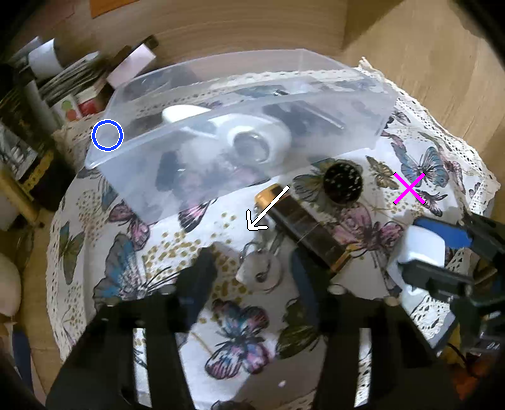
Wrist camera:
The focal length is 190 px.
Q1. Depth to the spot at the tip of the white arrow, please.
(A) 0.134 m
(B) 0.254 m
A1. A

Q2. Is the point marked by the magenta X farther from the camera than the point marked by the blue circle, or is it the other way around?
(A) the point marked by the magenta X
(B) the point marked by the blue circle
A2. A

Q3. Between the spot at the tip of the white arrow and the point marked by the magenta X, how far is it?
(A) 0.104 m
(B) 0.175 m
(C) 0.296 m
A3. B

